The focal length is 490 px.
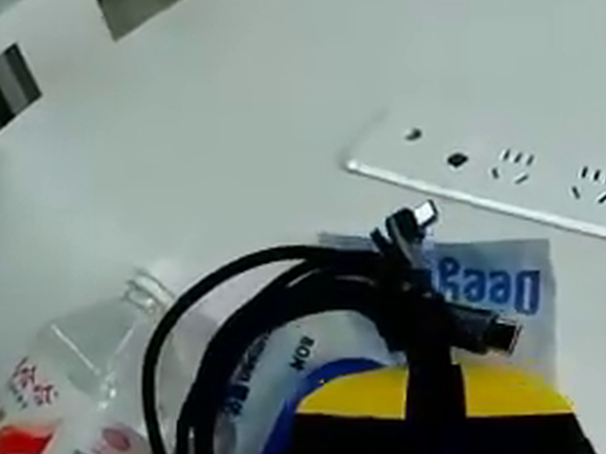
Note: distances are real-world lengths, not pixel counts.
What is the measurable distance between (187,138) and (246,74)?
0.08m

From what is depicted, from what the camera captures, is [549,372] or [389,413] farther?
[549,372]

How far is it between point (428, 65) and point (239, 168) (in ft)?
0.48

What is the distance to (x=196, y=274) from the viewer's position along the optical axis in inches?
9.53

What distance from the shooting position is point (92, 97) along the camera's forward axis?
458mm

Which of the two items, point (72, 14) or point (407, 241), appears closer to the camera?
point (407, 241)

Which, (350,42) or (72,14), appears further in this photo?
(72,14)

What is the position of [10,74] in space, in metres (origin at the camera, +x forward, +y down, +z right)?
(1.574, -0.509, -1.179)

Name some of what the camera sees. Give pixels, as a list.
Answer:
- clear plastic bottle (76,427)
- coiled black cable (283,312)

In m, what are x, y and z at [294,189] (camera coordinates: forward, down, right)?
(0.264, -0.020, -0.004)

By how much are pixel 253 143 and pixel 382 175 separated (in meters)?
0.10

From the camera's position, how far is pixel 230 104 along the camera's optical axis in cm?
35.3

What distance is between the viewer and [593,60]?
0.26 m

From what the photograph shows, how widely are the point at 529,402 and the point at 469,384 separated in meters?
0.01

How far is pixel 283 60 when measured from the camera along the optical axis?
0.38 meters

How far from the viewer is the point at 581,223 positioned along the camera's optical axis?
0.612 ft

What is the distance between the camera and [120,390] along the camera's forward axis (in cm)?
16.0

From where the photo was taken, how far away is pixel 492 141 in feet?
0.79
